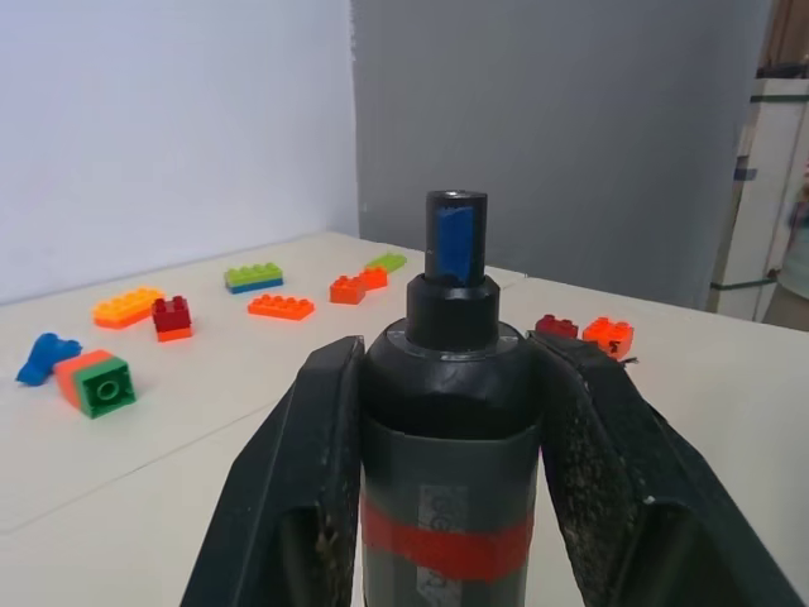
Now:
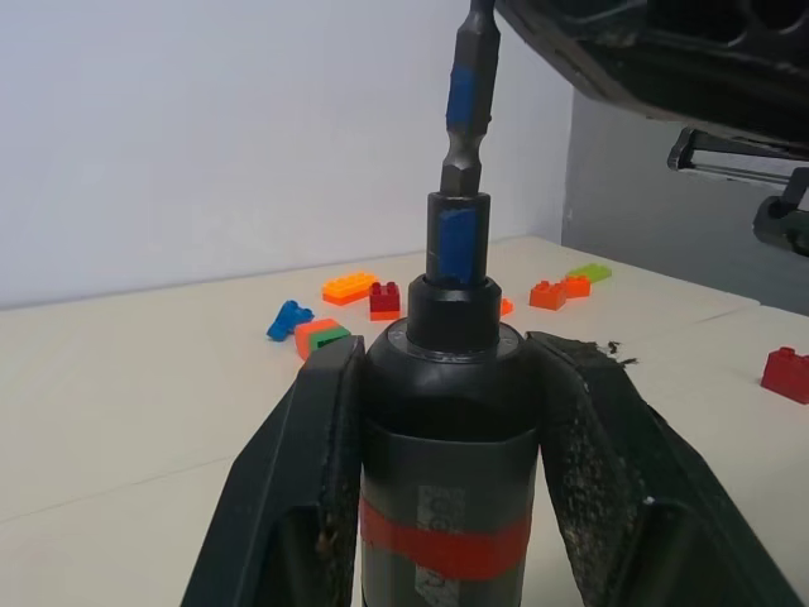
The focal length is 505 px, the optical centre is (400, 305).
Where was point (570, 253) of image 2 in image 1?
[367, 245]
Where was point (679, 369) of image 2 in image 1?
hidden
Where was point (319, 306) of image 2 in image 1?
[88, 335]
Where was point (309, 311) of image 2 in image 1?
[74, 343]
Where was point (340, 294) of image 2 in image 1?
[117, 316]
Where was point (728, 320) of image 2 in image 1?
[505, 294]
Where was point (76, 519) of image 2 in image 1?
out of view
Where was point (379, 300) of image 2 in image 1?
[165, 318]
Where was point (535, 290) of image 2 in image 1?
[334, 286]
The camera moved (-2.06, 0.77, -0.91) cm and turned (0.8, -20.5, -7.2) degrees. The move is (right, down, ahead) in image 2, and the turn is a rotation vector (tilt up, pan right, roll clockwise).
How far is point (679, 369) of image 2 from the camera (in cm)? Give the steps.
Same point in image 1: hidden, so can't triangulate
Estimated depth ≈ 41.3 cm
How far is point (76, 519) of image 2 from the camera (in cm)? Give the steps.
Same point in image 1: out of view, so can't triangulate
Estimated depth ≈ 25.8 cm
